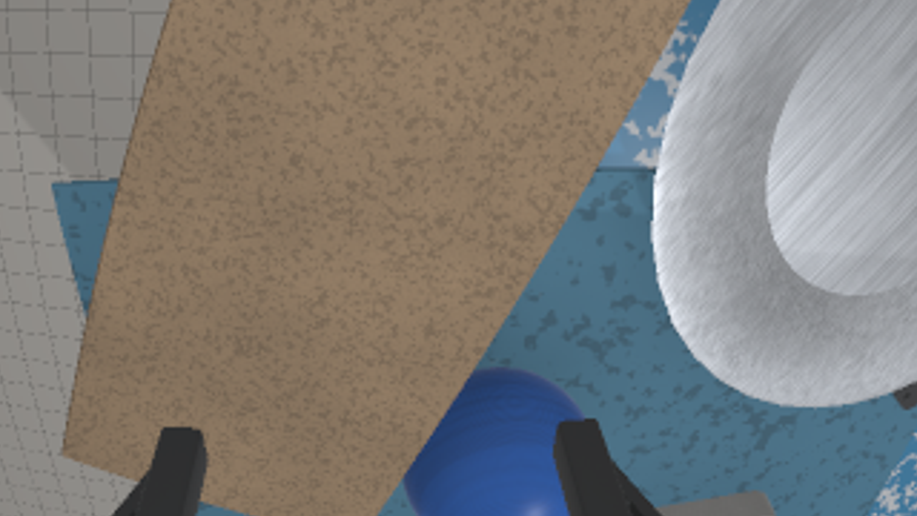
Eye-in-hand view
Fingertips to the ball, what's the distance? Use centimeters. Roughly is fine. 8 centimeters
Estimate depth: the plate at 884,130. Use centimeters. Roughly is fine. 22 centimeters
Vertically, in the tool's frame, how far is it from the tool tip's line to the box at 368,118? Use centimeters. Roughly is fine. 5 centimeters up
Say whether the arm needs to shift left or right to align with the plate. right
Shift needed to aim at the surface at 133,460, excluding any forward motion? Use centimeters. Roughly is fine. 8 centimeters left, 6 centimeters down
Tell me how much farther the gripper must advance to line up with the box. Use centimeters. Roughly is fine. 5 centimeters
Which one, up or down in the camera frame, makes the tool point straight at the plate? up
